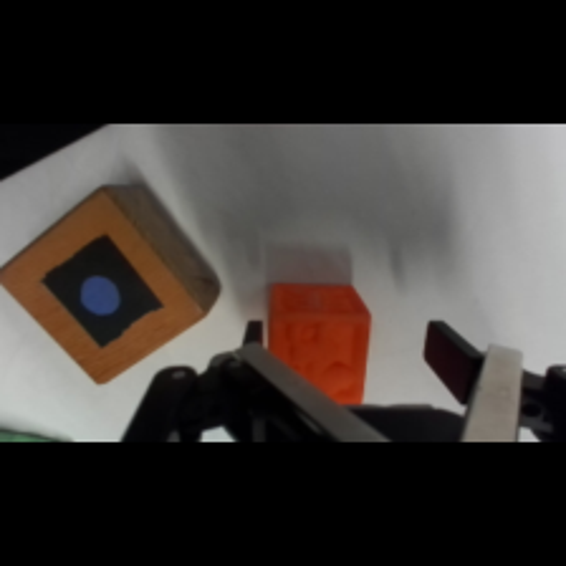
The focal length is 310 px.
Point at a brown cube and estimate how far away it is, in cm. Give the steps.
Position in the image: (114, 281)
Edge pixels: (51, 335), (178, 231)
Span in the image = √((178 - 51)² + (335 - 231)²) = 164 px
True span ≈ 9.4 cm
Distance from the camera = focal length × true span / span in the image = 310 × 9.4 / 164 = 17.8 cm
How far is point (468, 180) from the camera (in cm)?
18.3
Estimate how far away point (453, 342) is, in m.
0.124
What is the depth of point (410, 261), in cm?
19.7
